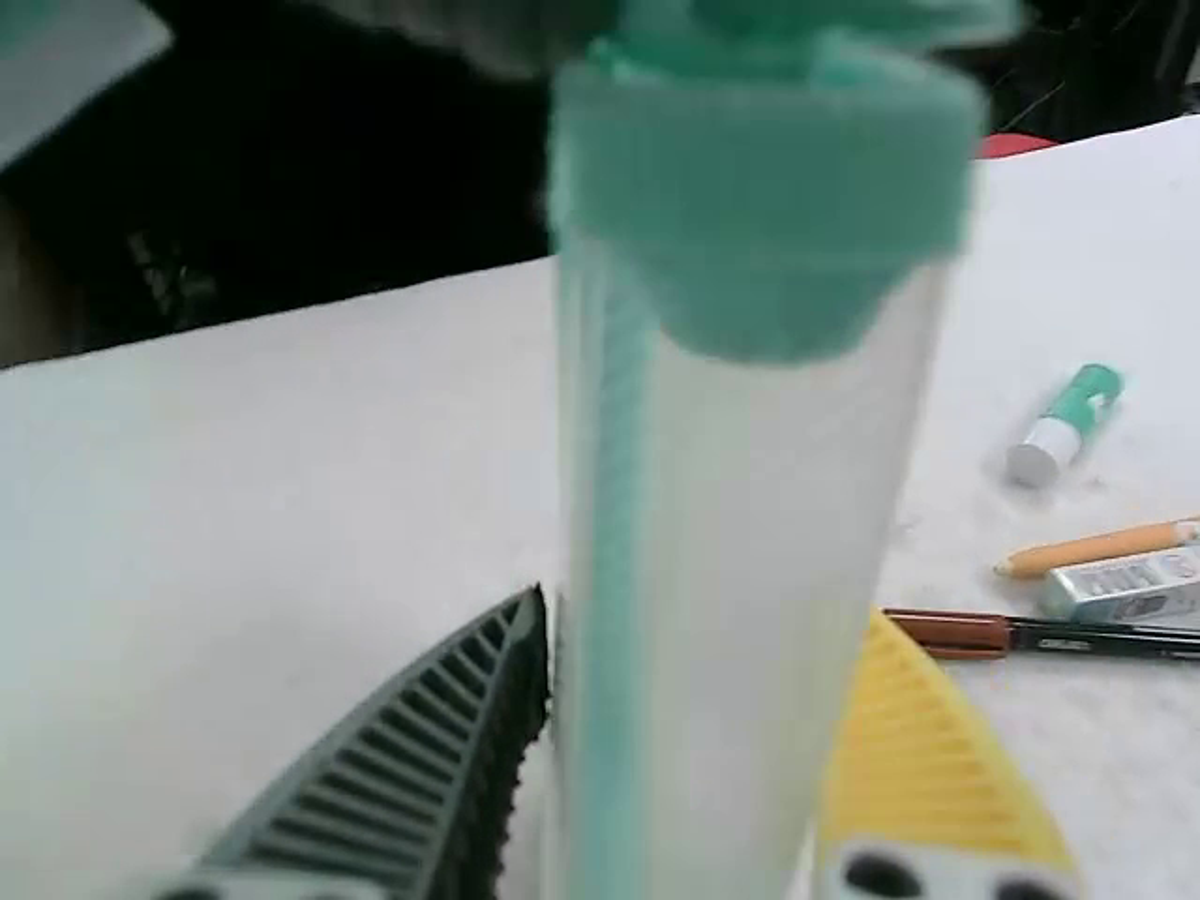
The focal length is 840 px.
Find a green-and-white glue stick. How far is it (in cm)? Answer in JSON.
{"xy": [1056, 439], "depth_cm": 34.4}
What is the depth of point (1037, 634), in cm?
27.9
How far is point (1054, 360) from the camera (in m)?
0.409
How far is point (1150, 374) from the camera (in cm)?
39.8
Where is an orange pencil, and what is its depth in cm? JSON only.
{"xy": [1032, 563], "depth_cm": 30.2}
